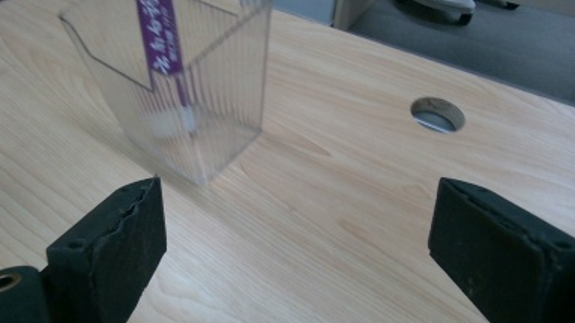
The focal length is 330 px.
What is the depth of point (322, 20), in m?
1.435
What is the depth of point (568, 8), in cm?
97.9
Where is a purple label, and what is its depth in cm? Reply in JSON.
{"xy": [156, 12], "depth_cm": 22.3}
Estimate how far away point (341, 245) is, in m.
0.225
